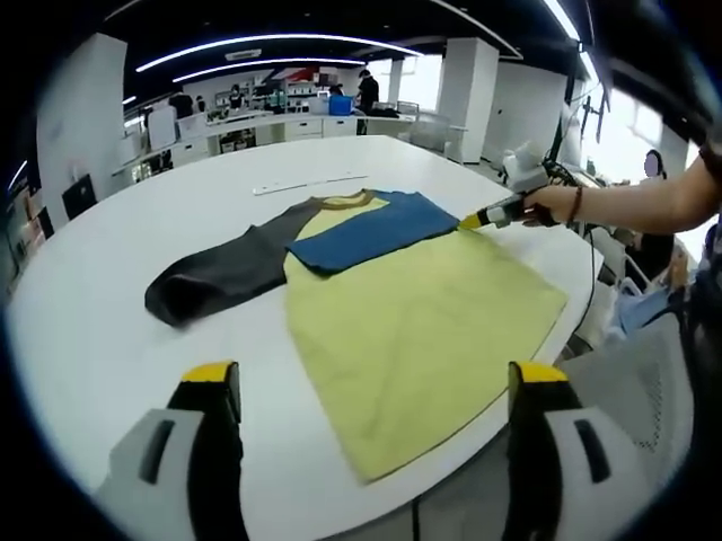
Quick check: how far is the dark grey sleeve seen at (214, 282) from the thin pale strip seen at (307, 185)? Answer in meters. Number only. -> 0.346
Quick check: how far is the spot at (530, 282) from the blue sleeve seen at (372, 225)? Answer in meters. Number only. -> 0.272
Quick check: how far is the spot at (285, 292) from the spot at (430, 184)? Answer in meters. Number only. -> 0.483
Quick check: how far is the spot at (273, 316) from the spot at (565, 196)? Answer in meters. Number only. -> 0.446
